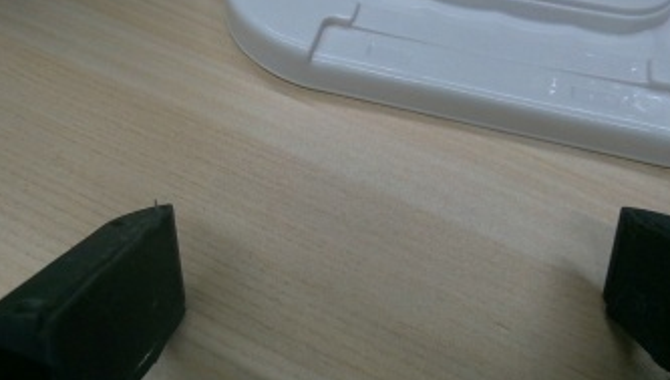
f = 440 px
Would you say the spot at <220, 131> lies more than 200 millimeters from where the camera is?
Nope

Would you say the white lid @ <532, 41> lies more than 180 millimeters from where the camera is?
Nope

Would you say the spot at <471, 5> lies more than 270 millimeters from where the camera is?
Nope

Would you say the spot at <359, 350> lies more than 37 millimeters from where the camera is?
Yep

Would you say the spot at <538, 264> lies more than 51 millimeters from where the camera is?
Yep

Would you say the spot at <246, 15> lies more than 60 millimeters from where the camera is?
Yep

